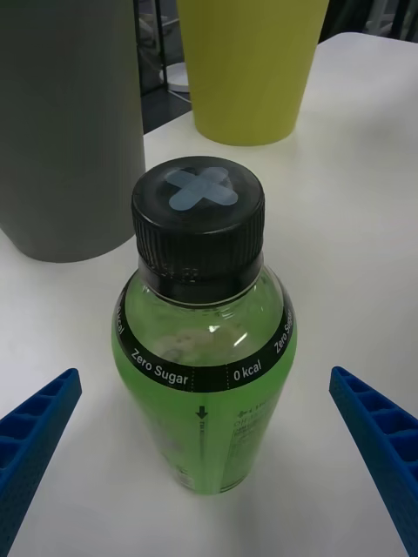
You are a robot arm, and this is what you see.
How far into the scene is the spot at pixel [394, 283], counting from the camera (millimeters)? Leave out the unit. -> 323
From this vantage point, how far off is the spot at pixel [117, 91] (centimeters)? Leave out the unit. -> 25.9
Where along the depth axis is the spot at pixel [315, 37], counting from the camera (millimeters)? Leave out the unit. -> 410
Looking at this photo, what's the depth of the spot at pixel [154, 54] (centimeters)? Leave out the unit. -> 270.3
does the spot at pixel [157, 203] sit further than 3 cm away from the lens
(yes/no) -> Yes
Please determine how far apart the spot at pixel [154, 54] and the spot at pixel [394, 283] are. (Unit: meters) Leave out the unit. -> 3.048
